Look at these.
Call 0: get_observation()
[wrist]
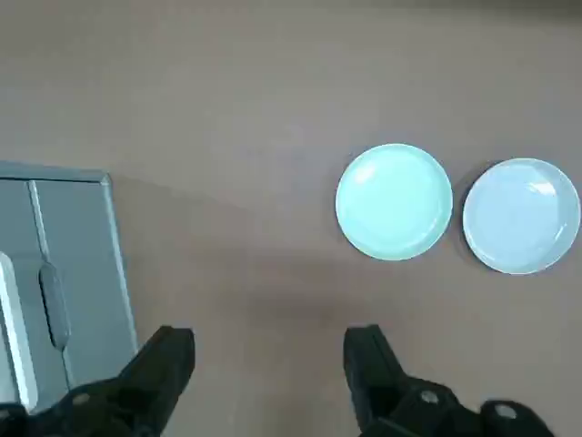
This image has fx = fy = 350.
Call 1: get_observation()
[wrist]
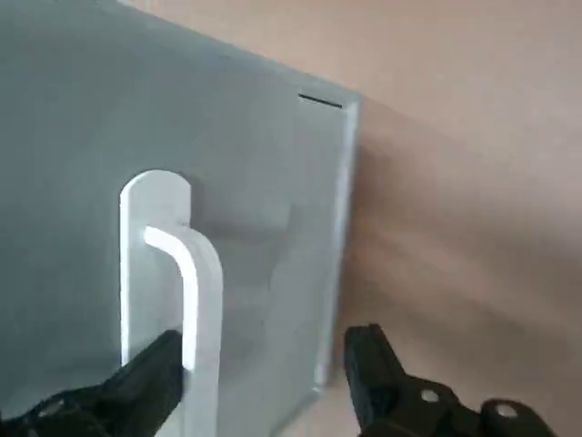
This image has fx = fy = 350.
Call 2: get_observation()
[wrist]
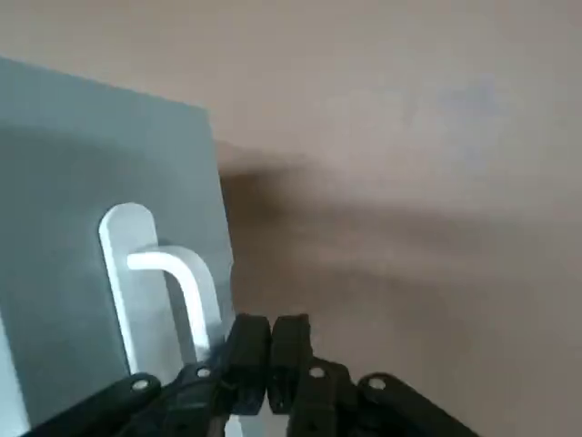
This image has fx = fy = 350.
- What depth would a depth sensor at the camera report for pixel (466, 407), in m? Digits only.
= 0.372
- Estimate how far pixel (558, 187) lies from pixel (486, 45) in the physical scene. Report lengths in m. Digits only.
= 0.143
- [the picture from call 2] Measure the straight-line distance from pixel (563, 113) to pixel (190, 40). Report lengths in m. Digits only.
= 0.377
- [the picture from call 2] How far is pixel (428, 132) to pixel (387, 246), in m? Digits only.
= 0.120
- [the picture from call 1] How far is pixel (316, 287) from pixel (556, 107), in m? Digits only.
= 0.245
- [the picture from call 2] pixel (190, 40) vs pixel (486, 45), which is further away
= pixel (190, 40)
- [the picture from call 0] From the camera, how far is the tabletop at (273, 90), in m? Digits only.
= 0.563
